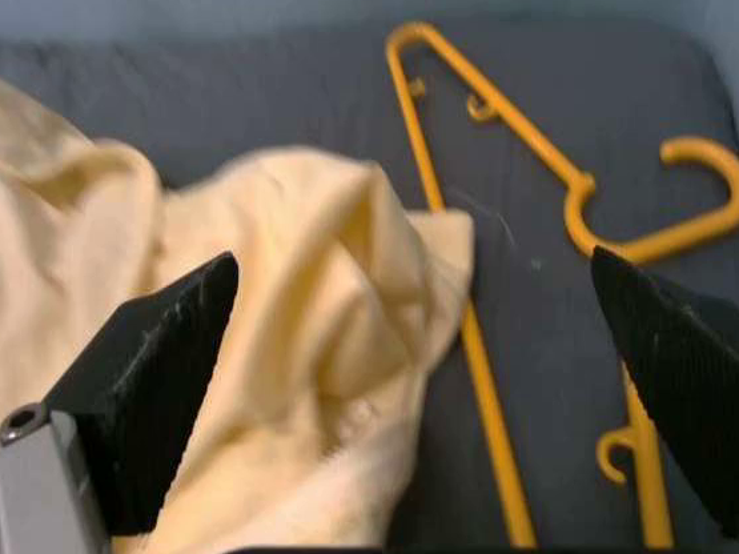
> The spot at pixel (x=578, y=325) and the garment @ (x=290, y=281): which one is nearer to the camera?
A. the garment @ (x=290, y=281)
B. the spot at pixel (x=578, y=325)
A. the garment @ (x=290, y=281)
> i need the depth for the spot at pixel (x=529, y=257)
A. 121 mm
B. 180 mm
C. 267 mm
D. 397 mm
C. 267 mm
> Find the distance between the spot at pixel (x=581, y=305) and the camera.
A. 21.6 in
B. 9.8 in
B. 9.8 in
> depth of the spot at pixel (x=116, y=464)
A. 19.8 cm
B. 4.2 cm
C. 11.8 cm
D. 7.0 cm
D. 7.0 cm
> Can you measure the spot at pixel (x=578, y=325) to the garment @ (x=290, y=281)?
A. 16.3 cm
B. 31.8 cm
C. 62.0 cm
A. 16.3 cm
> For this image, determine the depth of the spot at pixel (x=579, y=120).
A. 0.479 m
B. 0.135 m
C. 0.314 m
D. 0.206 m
C. 0.314 m
